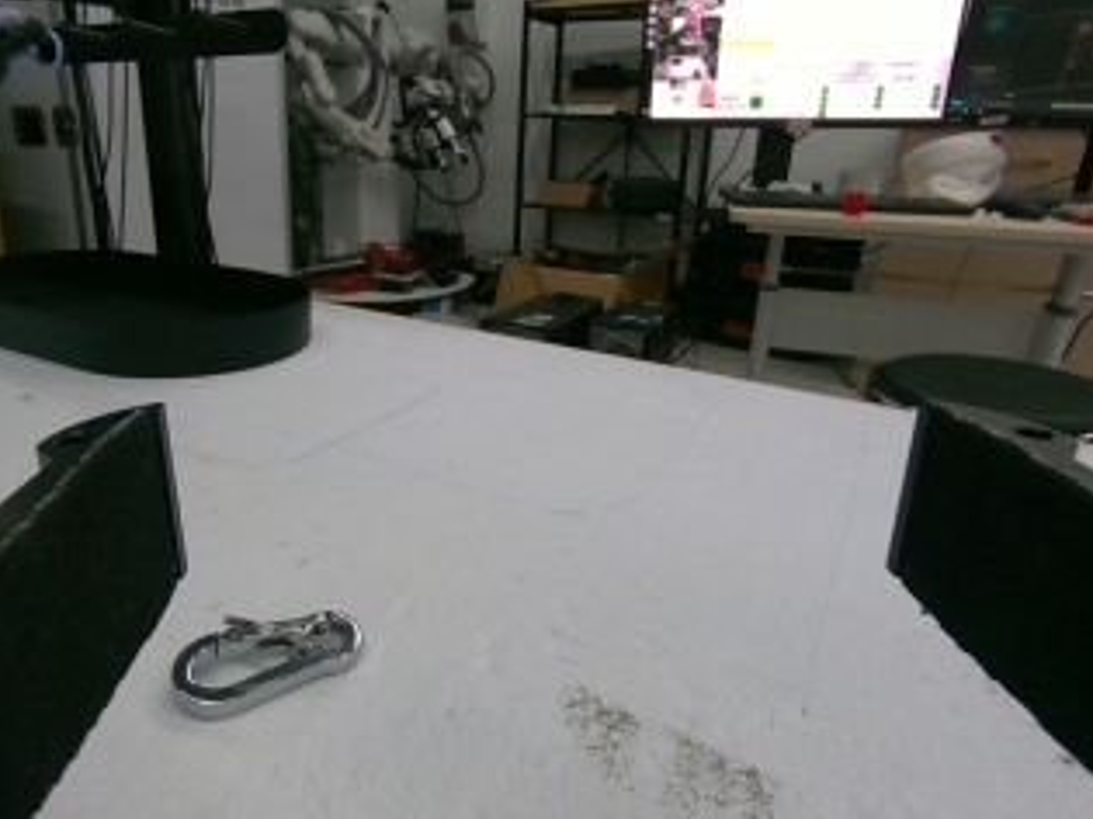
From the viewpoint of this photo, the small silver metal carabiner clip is 20.1 cm away.
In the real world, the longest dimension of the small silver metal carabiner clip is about 4.7 cm.
